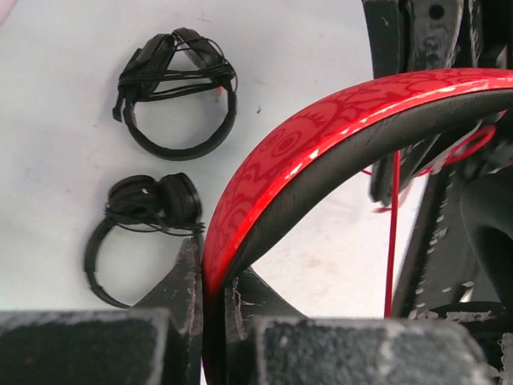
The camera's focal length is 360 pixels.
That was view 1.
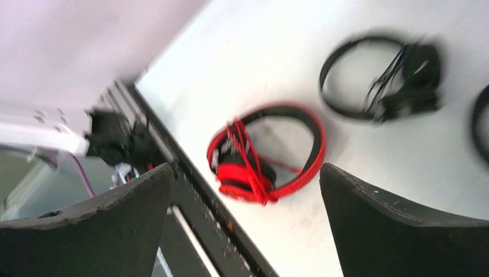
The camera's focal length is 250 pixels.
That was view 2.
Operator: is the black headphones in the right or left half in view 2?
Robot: right
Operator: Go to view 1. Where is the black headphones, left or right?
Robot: left
